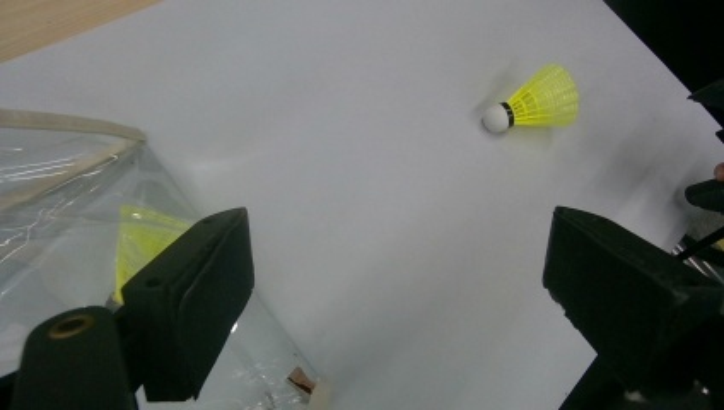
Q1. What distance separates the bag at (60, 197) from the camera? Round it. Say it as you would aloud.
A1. Twenty-seven centimetres

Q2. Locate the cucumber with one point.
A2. No cucumber in this image

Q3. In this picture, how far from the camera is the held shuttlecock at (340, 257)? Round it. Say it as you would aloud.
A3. No held shuttlecock in view

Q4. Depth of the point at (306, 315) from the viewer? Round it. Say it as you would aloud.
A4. Twenty-nine centimetres

